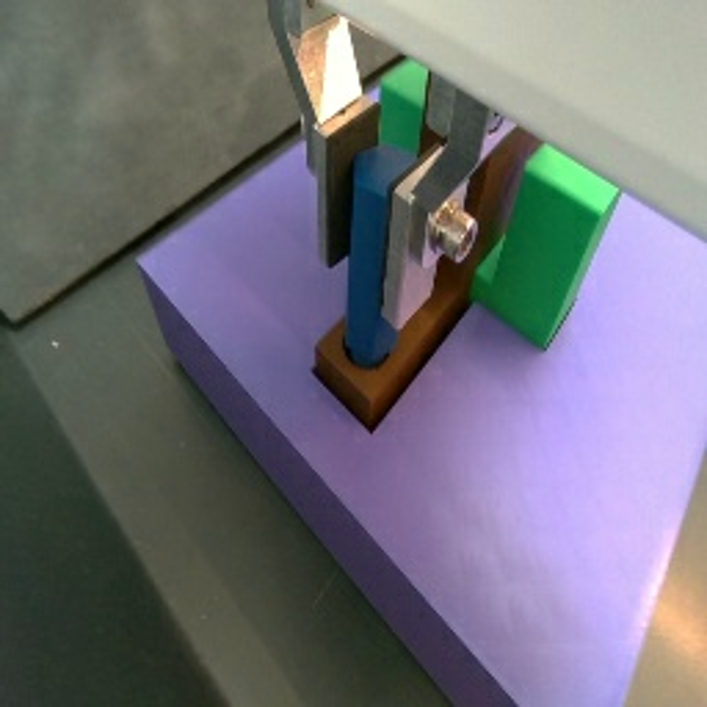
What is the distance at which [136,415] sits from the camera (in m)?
0.232

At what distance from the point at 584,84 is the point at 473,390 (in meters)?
0.123

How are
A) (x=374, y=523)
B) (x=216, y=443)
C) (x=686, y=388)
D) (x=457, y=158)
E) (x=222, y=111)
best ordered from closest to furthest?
1. (x=457, y=158)
2. (x=374, y=523)
3. (x=686, y=388)
4. (x=216, y=443)
5. (x=222, y=111)

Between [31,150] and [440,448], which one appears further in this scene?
[31,150]

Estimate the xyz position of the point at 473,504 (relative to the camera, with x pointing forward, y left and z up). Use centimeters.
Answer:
(15.3, -4.5, -3.9)

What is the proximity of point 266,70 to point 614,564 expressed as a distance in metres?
0.341

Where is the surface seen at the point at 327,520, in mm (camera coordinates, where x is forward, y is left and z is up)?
(174, 7, -50)

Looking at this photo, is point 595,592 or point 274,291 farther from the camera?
point 274,291

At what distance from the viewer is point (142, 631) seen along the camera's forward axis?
0.180 m

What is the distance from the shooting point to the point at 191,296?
19.9 centimetres

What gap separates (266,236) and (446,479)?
0.418 feet

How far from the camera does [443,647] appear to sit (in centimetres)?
14.6

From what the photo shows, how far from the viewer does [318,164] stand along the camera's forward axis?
0.130m

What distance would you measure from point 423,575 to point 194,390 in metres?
0.153

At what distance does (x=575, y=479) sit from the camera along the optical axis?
158 mm

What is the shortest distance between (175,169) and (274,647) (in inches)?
9.77

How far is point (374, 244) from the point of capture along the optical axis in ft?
0.435

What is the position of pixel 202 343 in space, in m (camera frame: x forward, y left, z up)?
(0.191, 0.063, 0.004)

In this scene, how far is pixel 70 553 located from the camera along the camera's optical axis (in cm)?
19.5

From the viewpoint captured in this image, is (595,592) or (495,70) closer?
(495,70)

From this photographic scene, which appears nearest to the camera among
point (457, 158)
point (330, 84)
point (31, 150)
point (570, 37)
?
point (570, 37)

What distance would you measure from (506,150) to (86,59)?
26.9cm

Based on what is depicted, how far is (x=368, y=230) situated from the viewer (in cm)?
13.2
